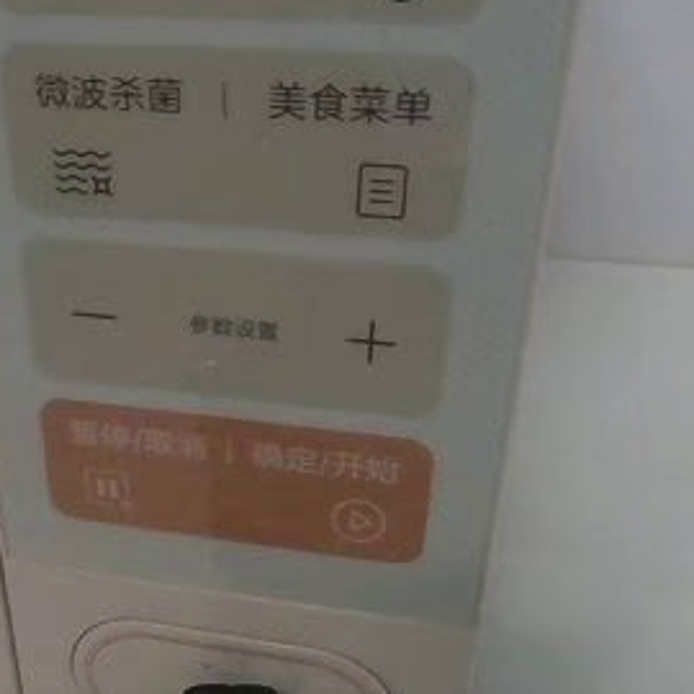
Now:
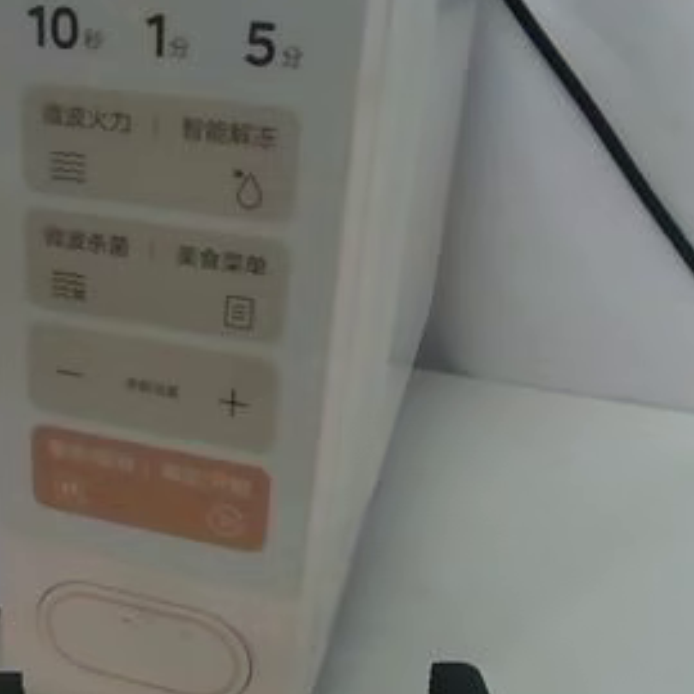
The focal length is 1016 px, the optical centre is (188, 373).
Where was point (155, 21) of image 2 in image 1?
out of view
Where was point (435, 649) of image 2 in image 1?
[585, 620]
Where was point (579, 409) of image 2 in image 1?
[670, 285]
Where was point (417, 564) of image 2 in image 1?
[531, 503]
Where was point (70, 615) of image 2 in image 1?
[121, 662]
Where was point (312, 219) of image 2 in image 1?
[519, 10]
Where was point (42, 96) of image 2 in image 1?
out of view
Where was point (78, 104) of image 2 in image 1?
out of view
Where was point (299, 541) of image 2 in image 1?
[477, 543]
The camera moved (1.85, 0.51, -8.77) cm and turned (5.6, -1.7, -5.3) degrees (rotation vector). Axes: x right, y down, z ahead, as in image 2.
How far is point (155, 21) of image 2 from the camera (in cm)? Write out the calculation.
In image 1: out of view, so can't triangulate
Depth ≈ 19.5 cm
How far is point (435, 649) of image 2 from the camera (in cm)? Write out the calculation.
In image 1: (585, 620)
Lens distortion: small
With the camera's turn undone = (585, 620) rotated by (-5.6, 1.7, 5.3) degrees = (603, 771)
Shift in x = 603 - 435 = 168 px
Pixels from centre = 603 - 188 = 415 px
Depth = (focal length · move right - pixels from centre · move ahead) / shift = (1016 · 1.85 - 415 · (-8.77)) / 168 = (1879.6 - (-3639.55)) / 168 = 5519.15 / 168 = 32.9 cm
